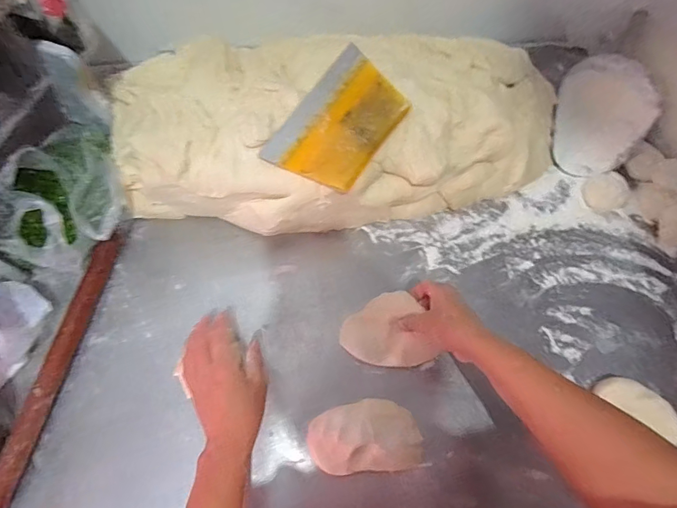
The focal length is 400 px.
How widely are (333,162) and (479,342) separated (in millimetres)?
279

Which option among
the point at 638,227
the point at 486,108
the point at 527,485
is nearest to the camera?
the point at 527,485

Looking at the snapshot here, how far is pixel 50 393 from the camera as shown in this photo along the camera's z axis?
49.3cm

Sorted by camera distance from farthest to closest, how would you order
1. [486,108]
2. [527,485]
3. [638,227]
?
[638,227] → [486,108] → [527,485]

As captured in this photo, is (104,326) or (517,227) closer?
(104,326)

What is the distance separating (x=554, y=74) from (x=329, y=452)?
0.780 m

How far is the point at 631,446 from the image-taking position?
341 mm

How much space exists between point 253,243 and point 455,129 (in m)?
0.335

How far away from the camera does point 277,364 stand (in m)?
0.549

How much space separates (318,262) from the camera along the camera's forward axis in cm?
60.9

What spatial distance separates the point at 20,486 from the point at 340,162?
557 millimetres

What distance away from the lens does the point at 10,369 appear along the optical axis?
498 mm

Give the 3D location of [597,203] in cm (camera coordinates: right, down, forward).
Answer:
(40.6, -8.0, 67.4)

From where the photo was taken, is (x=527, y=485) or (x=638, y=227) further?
(x=638, y=227)

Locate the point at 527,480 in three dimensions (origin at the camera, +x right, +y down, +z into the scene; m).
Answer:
(0.227, 0.275, 0.511)

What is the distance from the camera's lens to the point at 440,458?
0.525 meters

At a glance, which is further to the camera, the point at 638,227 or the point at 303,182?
the point at 638,227

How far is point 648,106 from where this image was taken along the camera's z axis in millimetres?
689

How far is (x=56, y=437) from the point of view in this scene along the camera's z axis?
48.7 centimetres

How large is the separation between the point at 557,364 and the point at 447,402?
0.161 meters

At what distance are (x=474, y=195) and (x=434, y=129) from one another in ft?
0.405

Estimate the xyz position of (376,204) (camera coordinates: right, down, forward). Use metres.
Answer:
(0.054, -0.072, 0.593)

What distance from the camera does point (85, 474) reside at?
0.481m
